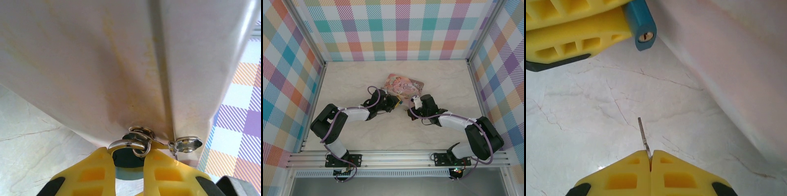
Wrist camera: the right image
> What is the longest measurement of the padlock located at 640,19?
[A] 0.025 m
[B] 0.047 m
[A]
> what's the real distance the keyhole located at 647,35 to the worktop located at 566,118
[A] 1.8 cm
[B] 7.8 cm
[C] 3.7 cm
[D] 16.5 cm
[D]
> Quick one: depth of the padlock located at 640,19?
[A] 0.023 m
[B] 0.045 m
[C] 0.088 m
[C]
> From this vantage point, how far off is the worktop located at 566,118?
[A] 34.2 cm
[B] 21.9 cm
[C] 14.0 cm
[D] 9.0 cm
[B]
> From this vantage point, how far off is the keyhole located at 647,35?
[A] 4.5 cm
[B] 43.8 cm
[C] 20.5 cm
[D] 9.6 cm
[D]
